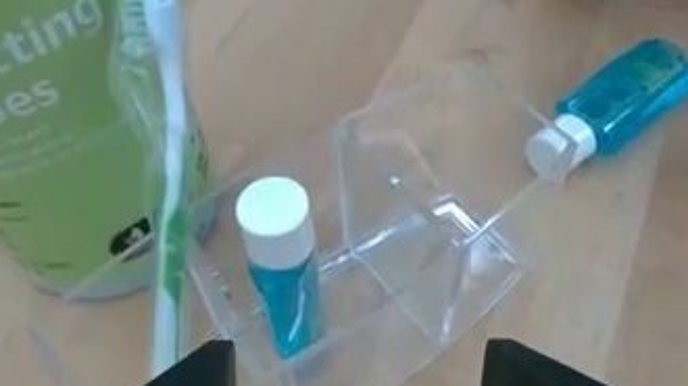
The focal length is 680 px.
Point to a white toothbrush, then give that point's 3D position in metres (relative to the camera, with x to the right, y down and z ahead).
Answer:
(167, 134), at (-0.052, -0.017, 0.197)

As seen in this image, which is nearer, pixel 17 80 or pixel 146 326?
pixel 17 80

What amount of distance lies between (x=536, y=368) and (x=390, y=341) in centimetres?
18.5

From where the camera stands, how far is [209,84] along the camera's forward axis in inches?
14.59

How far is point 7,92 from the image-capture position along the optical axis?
0.642ft

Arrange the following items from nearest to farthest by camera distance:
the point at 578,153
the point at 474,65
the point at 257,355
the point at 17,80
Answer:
the point at 17,80 → the point at 257,355 → the point at 578,153 → the point at 474,65

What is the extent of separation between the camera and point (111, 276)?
0.914 feet

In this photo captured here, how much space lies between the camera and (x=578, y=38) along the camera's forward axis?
375 mm

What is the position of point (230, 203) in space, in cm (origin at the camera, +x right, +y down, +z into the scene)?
(-5.5, 0.5, 32.3)

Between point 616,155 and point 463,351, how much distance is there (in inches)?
4.92

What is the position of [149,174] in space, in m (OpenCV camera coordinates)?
(-0.075, -0.007, 0.254)

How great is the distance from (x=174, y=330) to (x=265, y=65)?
0.196 metres

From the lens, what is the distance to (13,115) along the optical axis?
202 mm

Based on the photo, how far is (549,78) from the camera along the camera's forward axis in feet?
1.174

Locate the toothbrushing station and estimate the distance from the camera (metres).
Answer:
(403,270), 0.294 metres

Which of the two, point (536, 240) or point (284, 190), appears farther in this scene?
point (536, 240)

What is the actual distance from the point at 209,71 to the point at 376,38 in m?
0.094

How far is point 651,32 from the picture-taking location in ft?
1.227

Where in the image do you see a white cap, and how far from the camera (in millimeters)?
(276, 213), 198 millimeters

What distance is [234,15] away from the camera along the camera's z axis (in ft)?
1.327
